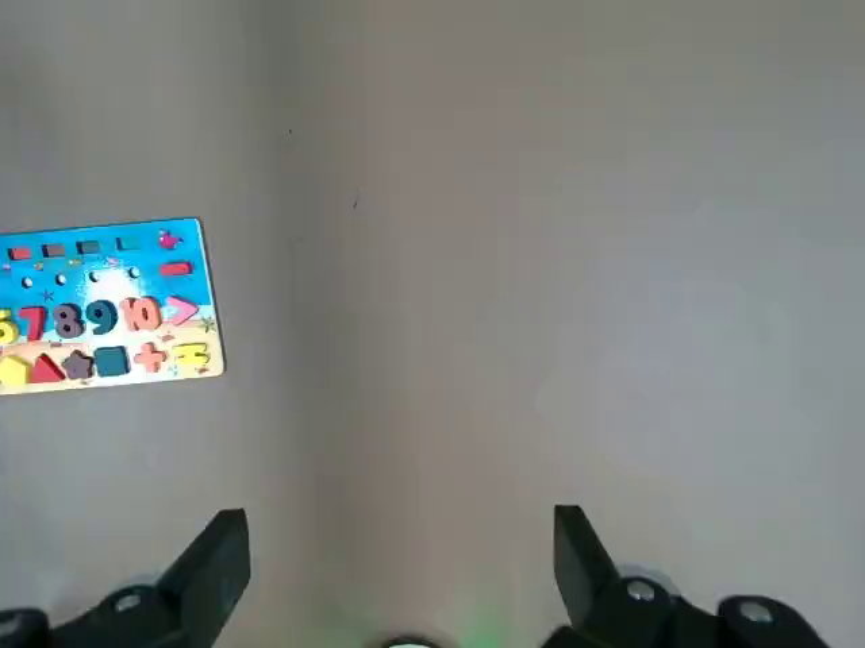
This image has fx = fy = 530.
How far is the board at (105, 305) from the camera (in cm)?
59.9
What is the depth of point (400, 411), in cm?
60.9
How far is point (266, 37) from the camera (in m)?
0.53
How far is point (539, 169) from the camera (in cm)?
55.5
